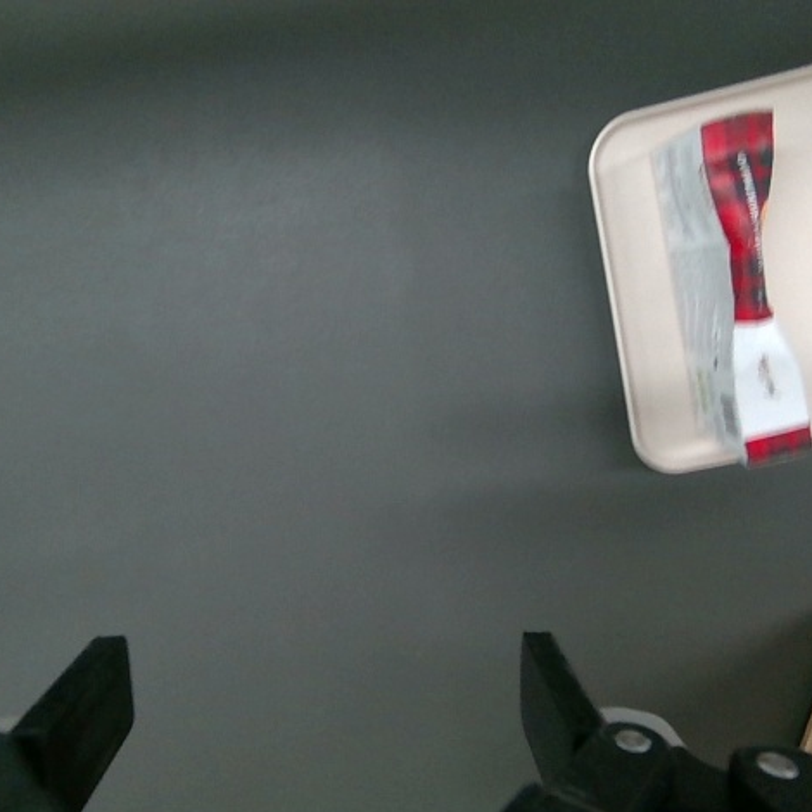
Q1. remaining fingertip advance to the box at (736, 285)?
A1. 11.3 in.

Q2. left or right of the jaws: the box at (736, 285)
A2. Right.

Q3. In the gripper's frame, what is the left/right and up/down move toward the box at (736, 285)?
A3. 9.9 in right, then 3.8 in up.

